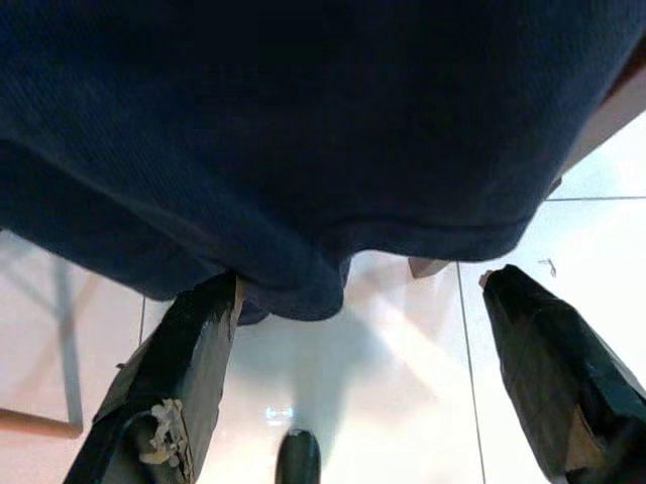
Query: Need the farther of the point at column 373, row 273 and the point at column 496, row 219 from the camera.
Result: The point at column 373, row 273
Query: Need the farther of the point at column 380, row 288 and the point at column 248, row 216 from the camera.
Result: The point at column 380, row 288
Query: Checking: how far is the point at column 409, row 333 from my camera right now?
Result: 67.0 cm
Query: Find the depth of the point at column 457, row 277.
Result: 69.6 cm
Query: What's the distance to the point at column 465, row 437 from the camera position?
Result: 62.7 cm
